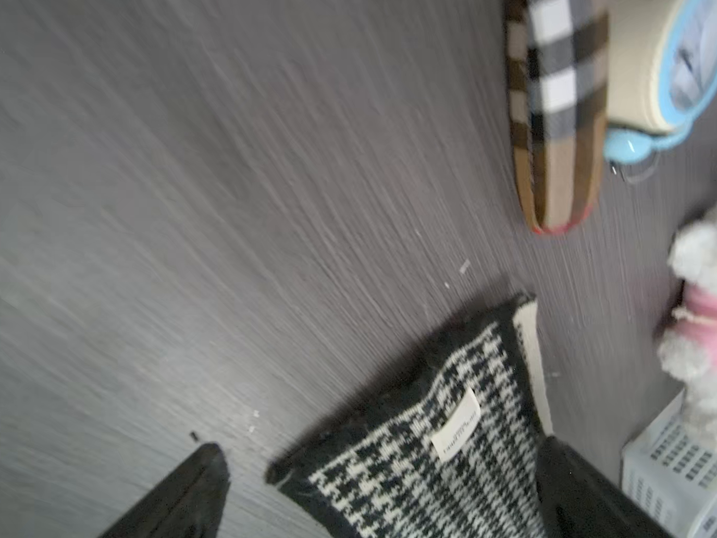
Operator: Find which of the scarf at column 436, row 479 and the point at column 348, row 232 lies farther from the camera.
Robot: The scarf at column 436, row 479
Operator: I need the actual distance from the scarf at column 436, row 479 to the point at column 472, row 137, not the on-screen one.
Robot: 240 millimeters
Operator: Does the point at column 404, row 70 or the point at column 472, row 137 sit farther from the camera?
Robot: The point at column 472, row 137
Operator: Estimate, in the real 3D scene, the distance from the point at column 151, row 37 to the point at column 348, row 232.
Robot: 114 millimeters
